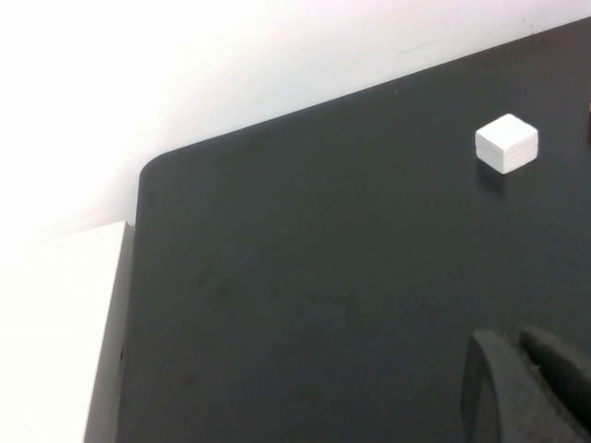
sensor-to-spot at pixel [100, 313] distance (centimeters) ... 51.2
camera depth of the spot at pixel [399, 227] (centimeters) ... 44.6
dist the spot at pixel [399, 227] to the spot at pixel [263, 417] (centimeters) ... 18.4
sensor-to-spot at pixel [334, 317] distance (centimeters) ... 39.4
